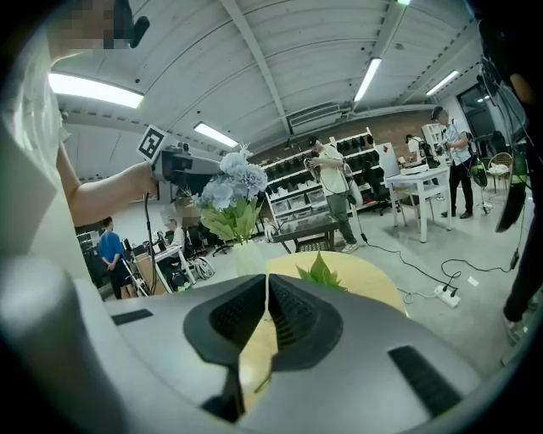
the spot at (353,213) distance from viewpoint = 2.7 meters.
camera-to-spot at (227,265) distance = 2.6 meters.
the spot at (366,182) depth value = 2.7 meters.
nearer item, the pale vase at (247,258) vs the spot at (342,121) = The pale vase at (247,258).
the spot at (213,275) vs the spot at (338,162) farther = The spot at (213,275).
